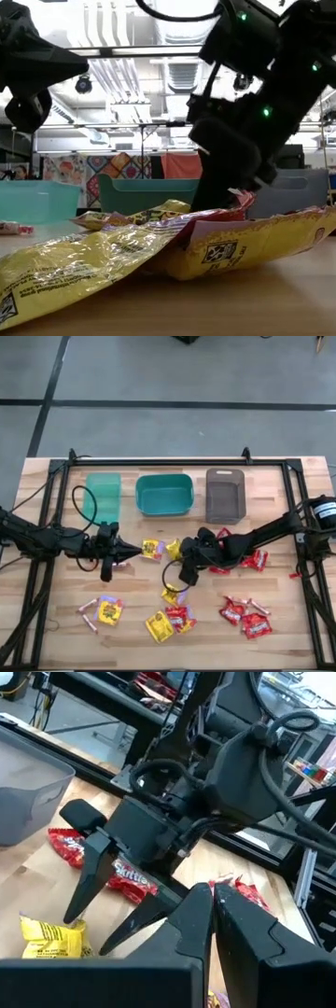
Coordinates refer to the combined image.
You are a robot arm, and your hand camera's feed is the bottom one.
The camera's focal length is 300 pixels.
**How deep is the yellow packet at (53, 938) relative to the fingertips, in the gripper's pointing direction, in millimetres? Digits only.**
111

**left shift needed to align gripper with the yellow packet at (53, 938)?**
yep

